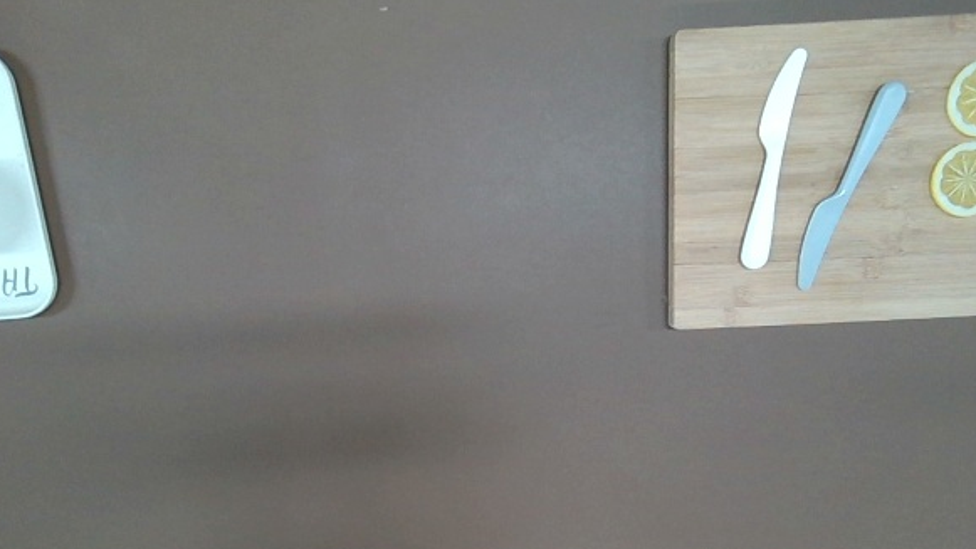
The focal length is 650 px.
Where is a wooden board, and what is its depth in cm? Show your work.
Pixel: (902, 259)
Edges: (833, 22), (846, 319)
Size in the image = sqrt((846 - 833)^2 + (319 - 22)^2) = 297 px
True size: about 23.6 cm
Depth = focal length * true size / size in the image = 650 * 23.6 / 297 = 51.6 cm
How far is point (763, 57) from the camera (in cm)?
50.7
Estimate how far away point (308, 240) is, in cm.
55.0
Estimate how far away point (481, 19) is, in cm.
51.7
